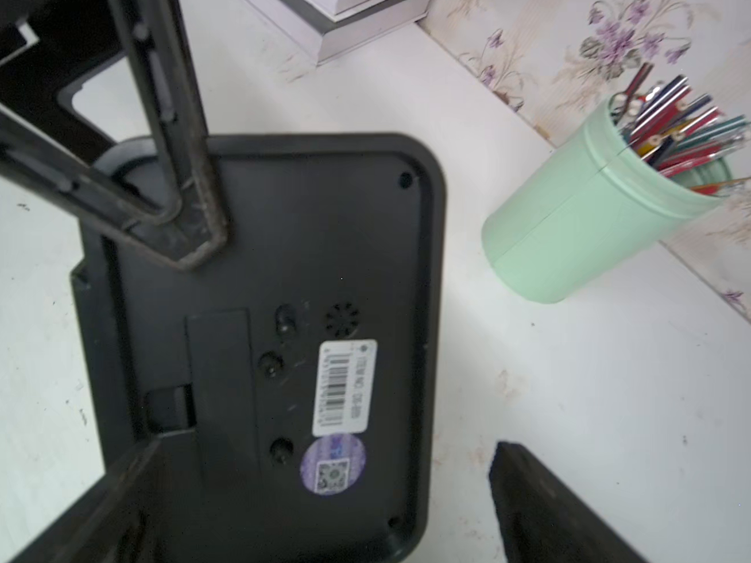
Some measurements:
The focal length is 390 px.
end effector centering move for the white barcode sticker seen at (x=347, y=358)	0.7 centimeters right / 0.6 centimeters up
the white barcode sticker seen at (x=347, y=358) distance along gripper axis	2.8 centimeters
